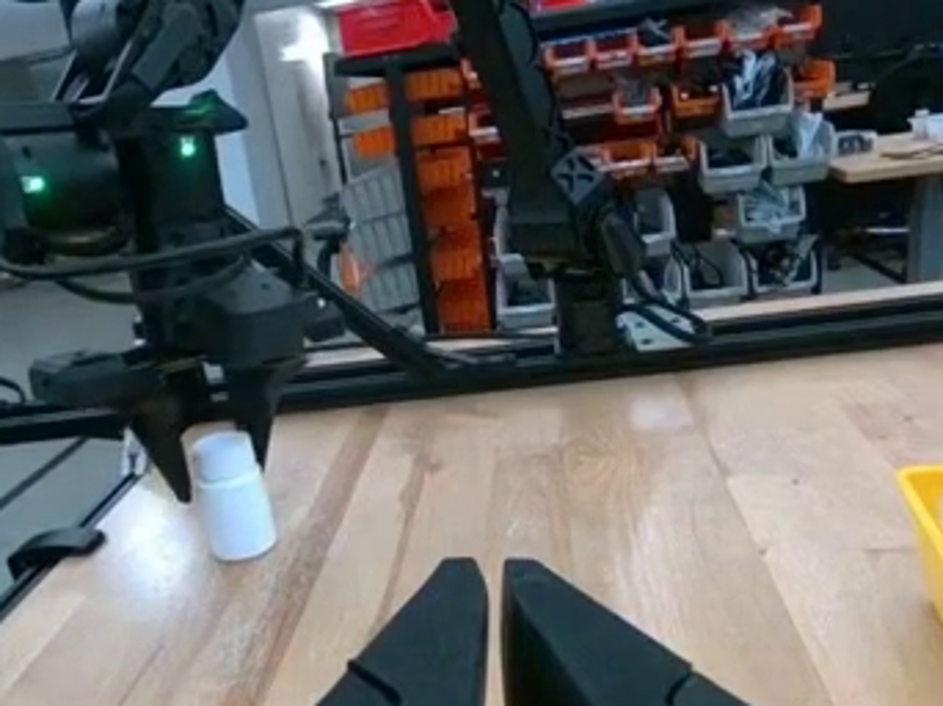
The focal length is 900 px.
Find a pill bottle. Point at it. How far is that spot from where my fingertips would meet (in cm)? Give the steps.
Where the fingertips would meet: pixel (483, 592), depth ~ 10.9 cm
Pill bottle: pixel (232, 481), depth ~ 52.5 cm
Forward = object depth - fingertip depth = 52.5 - 10.9 = 41.6 cm
Right of the fingertips ~ -10.6 cm
Down from the fingertips ~ 0.6 cm
Distance = sqrt(forward**2 + right**2 + down**2) = sqrt(41.6**2 + (-10.6)**2 + 0.6**2) = 42.9 cm
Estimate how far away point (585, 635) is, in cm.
8.1
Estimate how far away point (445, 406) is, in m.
0.749
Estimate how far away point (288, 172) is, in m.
4.303
